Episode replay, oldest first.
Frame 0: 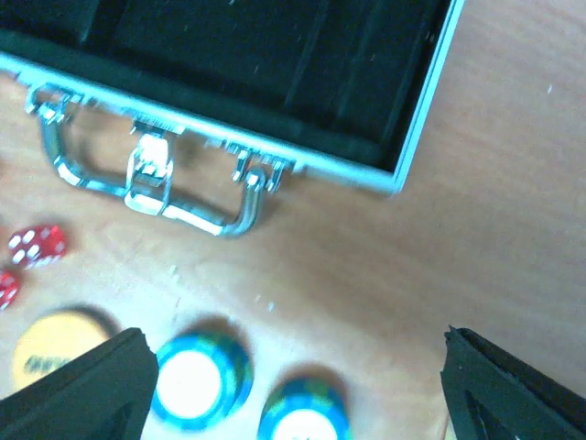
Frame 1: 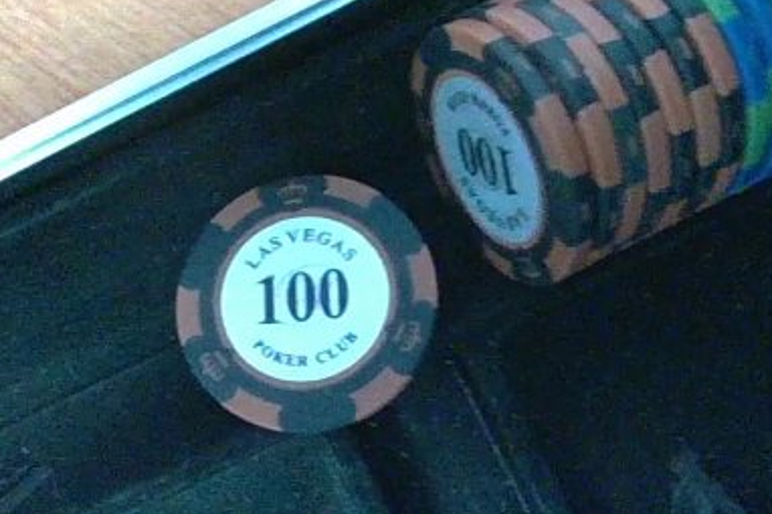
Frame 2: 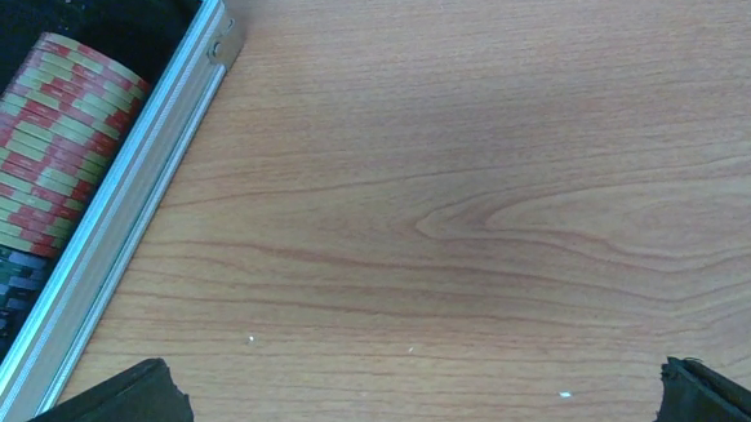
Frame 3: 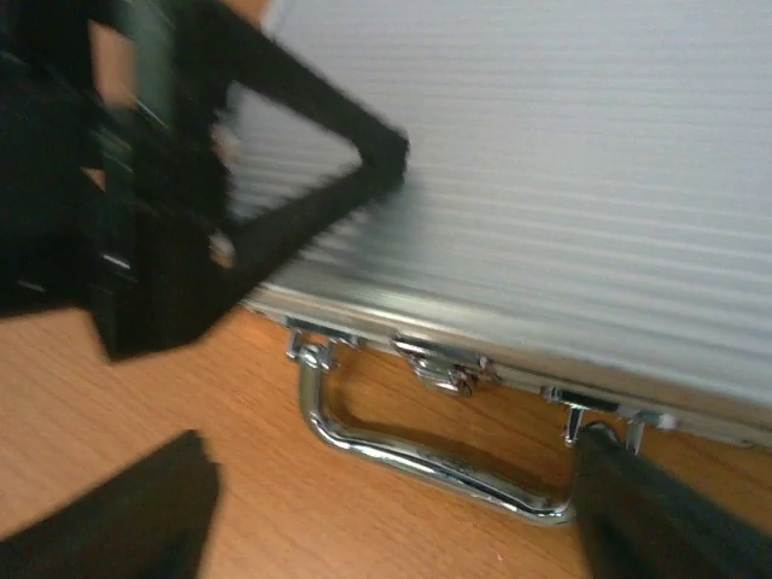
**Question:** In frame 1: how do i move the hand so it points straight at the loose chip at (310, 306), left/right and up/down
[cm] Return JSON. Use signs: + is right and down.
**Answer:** {"right_cm": -0.9, "down_cm": -0.8}

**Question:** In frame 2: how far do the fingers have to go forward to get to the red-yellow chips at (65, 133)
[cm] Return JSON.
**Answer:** {"value_cm": 8.3}

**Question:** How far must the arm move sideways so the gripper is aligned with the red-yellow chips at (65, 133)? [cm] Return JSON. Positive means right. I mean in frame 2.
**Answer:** {"right_cm": -11.5}

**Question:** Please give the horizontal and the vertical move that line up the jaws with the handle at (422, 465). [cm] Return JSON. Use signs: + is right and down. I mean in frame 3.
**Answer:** {"right_cm": 1.0, "down_cm": 5.1}

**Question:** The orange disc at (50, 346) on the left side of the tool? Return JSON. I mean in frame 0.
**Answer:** {"value": true}

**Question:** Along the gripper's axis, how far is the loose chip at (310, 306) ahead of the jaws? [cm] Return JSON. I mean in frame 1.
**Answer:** {"value_cm": 3.0}

